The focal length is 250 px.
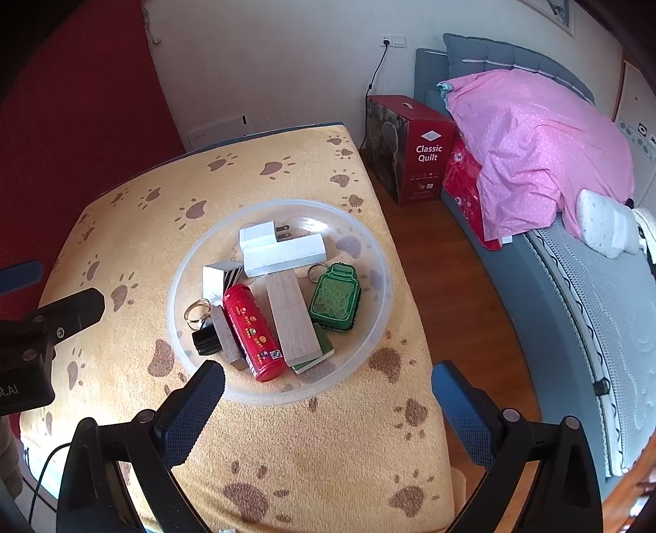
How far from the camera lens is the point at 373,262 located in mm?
272

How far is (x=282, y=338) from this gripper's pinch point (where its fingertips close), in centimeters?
8.0

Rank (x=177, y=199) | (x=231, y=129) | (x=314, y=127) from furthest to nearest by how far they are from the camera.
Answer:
(x=231, y=129) > (x=314, y=127) > (x=177, y=199)

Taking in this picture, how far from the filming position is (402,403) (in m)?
0.20

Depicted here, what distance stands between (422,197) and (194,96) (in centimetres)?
152.7

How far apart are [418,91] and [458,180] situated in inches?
27.53

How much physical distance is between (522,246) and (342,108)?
4.251 ft

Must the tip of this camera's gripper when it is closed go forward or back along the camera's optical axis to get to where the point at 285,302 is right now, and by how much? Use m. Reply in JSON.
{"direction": "forward", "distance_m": 0.090}

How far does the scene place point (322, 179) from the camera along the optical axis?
35.9 cm

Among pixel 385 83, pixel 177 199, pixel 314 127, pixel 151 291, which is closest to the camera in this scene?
pixel 151 291

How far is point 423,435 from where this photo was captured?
18.1 cm

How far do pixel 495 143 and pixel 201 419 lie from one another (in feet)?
3.98

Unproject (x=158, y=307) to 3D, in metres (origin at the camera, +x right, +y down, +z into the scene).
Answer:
(-0.213, 0.023, 0.261)

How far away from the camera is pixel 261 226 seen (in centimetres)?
27.9

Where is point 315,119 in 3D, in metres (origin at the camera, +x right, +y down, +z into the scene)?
(-0.090, -1.085, 1.351)

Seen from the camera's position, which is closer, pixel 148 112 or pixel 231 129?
pixel 148 112

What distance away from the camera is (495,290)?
3.305 feet

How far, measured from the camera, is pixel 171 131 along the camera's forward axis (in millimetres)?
1108

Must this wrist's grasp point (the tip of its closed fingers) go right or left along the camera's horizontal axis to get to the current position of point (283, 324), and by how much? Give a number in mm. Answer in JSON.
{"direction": "left", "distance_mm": 39}

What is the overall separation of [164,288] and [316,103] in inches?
59.76

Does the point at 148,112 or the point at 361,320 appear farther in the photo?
the point at 148,112

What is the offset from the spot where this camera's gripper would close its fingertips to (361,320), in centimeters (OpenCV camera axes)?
(2.9, -0.6, 11.1)

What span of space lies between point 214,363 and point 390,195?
4.807 feet

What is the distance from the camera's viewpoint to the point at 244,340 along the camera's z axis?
20.4cm

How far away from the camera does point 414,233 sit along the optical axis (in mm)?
1215

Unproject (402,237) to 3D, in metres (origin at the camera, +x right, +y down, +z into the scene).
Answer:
(0.363, -0.258, 1.208)

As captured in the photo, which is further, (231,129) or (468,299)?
(231,129)
